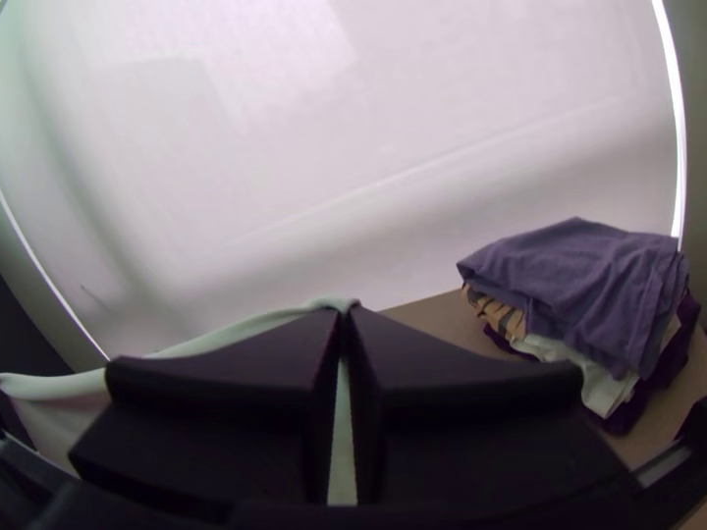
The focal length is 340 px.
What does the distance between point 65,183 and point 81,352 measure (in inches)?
33.31

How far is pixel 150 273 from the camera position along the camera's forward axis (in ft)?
2.445

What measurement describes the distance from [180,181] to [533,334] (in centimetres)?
66.6

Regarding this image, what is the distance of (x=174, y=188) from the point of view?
0.614m

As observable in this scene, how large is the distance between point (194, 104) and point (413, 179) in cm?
42.4

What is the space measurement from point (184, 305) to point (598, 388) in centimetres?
86.6

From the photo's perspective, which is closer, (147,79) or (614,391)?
(614,391)

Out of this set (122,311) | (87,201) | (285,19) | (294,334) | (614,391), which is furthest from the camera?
(122,311)

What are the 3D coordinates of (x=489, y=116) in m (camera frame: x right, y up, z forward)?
(0.231, 0.243, 0.493)

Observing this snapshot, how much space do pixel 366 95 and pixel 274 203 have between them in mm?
262

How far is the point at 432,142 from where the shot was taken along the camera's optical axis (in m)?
0.530

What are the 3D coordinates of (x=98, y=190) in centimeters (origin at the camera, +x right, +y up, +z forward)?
(-61.6, 15.9, 62.9)

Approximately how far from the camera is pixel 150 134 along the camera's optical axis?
0.550 metres

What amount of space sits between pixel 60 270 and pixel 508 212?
1.279 metres

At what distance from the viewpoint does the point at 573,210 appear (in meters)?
0.563

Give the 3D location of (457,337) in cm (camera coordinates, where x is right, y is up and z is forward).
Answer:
(16.1, -11.5, 50.4)

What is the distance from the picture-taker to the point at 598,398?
0.278 m

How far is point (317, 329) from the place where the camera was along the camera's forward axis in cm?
7.7

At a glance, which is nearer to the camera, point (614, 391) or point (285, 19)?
point (614, 391)

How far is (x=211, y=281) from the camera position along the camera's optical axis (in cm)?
73.2

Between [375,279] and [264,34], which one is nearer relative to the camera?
[264,34]

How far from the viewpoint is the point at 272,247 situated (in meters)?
0.668

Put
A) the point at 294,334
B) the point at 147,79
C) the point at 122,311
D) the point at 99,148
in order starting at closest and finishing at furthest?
the point at 294,334 < the point at 147,79 < the point at 99,148 < the point at 122,311
